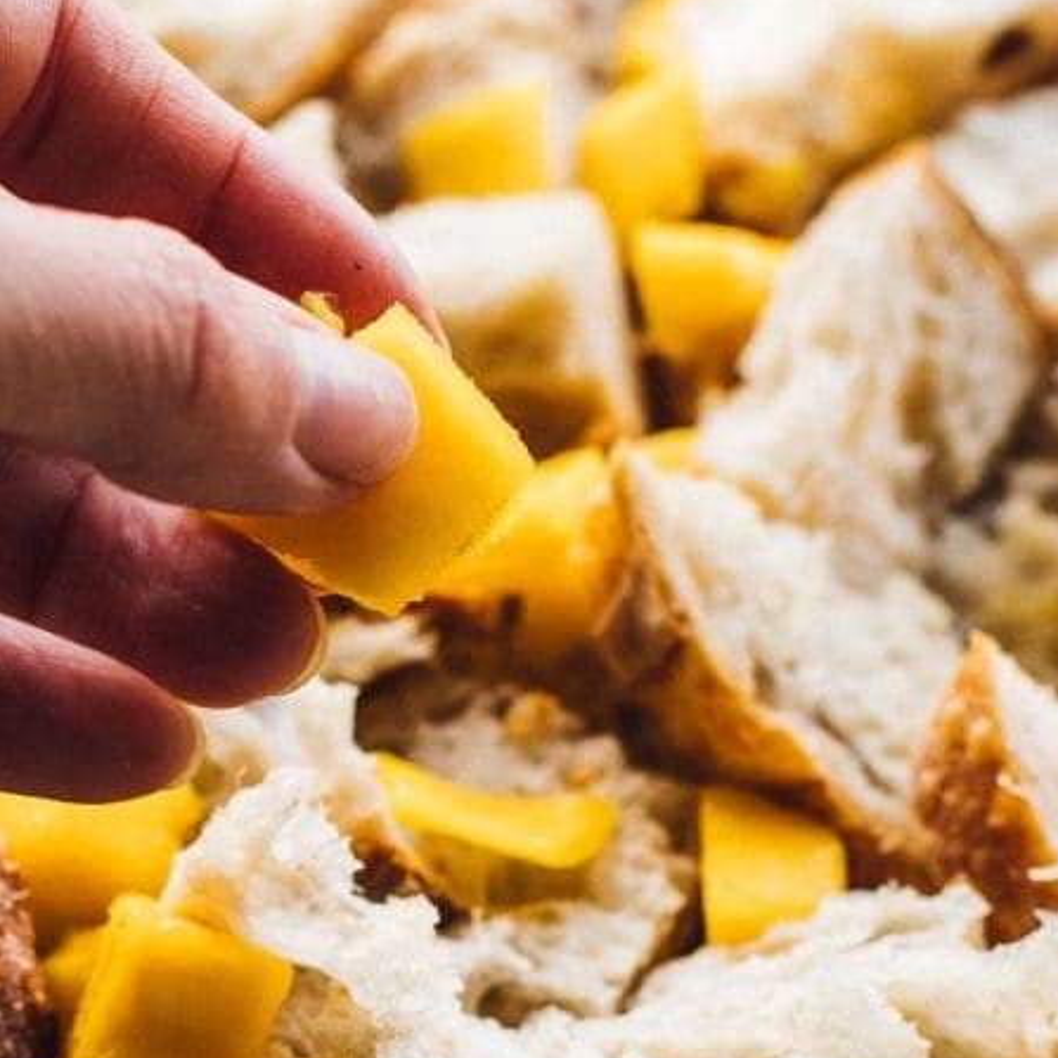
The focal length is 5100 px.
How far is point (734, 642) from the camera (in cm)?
51.4
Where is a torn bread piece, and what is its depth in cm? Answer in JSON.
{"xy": [898, 39], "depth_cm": 57.7}
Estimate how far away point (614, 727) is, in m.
0.528
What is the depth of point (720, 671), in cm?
50.8
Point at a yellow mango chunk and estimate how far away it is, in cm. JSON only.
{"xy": [415, 488], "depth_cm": 44.3}
